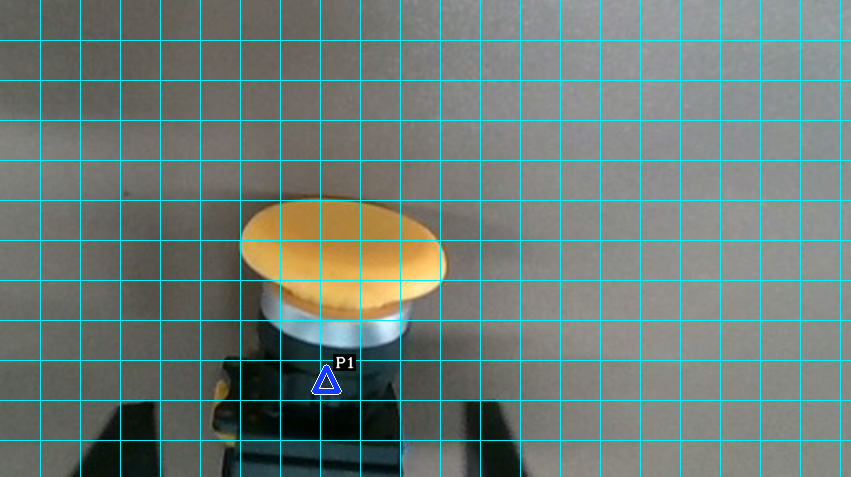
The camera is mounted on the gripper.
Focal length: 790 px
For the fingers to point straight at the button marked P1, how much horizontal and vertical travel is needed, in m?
Move 0.004 m right and 0.019 m up to align with the button marked P1.
